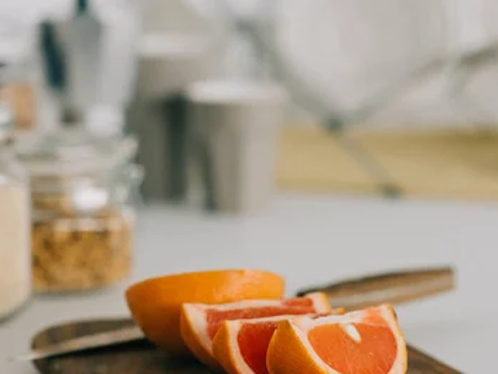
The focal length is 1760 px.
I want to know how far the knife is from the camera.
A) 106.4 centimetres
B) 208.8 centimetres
A)
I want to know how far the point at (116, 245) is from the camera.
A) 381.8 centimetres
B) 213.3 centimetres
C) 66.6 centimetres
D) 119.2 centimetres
D)
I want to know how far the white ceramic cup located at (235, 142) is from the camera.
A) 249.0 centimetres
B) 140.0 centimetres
B)
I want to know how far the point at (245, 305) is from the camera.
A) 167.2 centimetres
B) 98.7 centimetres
B)
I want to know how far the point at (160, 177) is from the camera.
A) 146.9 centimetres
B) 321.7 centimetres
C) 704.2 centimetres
A)
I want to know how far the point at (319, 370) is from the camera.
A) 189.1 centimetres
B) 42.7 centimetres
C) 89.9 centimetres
C)
